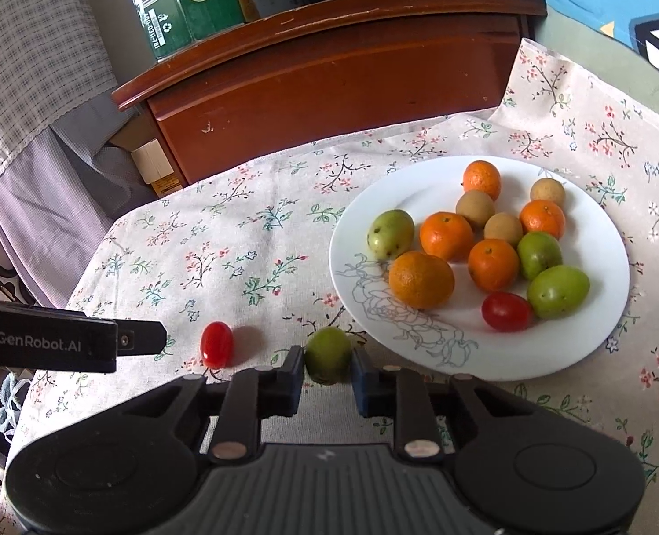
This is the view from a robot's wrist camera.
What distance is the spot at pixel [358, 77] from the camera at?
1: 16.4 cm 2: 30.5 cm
2
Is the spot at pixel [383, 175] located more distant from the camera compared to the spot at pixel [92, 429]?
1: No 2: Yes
2
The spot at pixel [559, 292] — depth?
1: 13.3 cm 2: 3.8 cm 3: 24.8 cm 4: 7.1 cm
1
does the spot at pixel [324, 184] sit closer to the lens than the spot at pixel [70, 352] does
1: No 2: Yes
1
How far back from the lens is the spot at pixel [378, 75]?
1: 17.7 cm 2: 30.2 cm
2
